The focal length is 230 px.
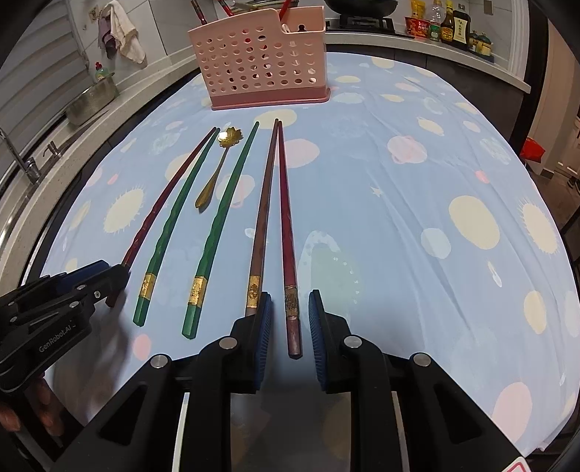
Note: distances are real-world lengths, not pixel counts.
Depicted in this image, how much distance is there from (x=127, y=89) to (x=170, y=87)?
1.243 ft

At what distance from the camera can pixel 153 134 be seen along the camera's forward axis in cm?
29.7

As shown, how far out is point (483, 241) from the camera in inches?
4.98

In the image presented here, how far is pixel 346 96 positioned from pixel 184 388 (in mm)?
355

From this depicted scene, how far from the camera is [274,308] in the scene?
12.5 cm

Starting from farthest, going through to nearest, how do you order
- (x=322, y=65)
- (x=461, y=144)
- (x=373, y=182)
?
(x=322, y=65), (x=461, y=144), (x=373, y=182)

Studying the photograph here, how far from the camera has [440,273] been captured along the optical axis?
12.0cm

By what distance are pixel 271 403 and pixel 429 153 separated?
0.797 ft

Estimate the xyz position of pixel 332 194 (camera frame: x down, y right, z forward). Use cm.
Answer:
(-3.1, 3.2, 16.9)

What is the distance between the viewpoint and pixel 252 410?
9.2cm

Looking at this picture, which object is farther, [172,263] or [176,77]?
[176,77]

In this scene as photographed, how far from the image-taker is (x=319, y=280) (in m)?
0.13

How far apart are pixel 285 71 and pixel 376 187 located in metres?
0.21

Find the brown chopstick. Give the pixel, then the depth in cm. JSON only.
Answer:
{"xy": [262, 216], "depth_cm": 16.5}

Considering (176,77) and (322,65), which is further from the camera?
(176,77)

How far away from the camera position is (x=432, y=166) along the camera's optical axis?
0.577 feet

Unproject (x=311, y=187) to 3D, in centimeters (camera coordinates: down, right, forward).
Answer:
(-3.8, 1.7, 17.6)

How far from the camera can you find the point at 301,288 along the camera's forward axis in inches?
5.13
